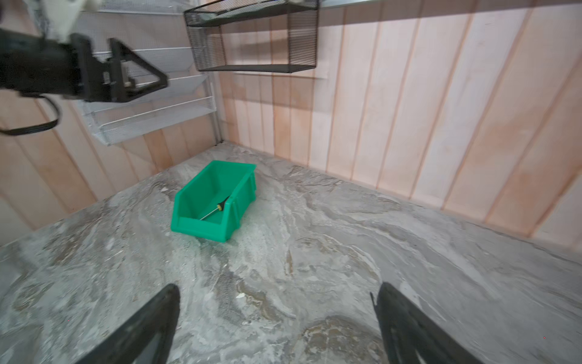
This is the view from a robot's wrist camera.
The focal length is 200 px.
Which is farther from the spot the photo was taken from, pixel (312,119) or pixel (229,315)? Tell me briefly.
Pixel (312,119) sits farther back.

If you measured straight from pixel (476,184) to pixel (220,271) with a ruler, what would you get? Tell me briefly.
0.522 meters or so.

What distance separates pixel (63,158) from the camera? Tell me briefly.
The depth is 0.535 meters.

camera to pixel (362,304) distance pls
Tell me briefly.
It's 0.293 meters away.

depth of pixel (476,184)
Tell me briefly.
Around 0.410 meters.

